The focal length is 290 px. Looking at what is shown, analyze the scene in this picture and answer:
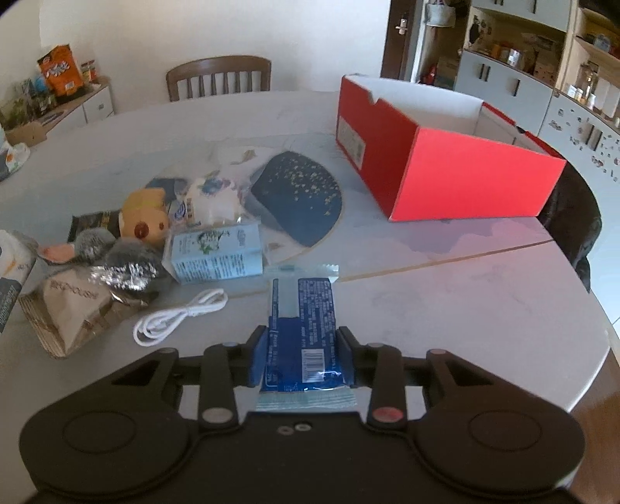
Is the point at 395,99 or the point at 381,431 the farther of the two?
the point at 395,99

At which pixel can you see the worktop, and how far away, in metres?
(446, 310), 0.221 metres

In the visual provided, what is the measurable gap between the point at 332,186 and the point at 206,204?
0.523 feet

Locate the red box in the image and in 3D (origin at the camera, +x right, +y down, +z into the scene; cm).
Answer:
[446,163], at (13.6, -9.8, 24.2)

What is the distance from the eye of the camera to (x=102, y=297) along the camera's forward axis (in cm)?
16.6

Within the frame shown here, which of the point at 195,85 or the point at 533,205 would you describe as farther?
the point at 195,85

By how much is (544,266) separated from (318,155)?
340mm

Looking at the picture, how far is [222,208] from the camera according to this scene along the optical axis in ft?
0.75

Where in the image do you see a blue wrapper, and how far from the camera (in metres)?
[302,330], 0.147 metres

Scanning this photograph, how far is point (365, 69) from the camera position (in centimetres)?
115.4

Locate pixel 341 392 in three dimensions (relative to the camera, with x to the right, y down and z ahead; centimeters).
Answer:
(1.7, 5.9, 12.4)

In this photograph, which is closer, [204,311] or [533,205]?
[204,311]

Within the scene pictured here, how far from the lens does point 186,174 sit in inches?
13.33

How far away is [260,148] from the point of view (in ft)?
1.29

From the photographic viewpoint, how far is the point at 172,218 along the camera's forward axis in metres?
0.22

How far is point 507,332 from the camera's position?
206 millimetres

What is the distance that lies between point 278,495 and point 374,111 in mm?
332

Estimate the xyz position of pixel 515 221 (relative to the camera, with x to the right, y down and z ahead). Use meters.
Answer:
(0.296, -0.061, 0.322)

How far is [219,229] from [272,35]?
3.981 ft

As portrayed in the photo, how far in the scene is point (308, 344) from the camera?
141 millimetres
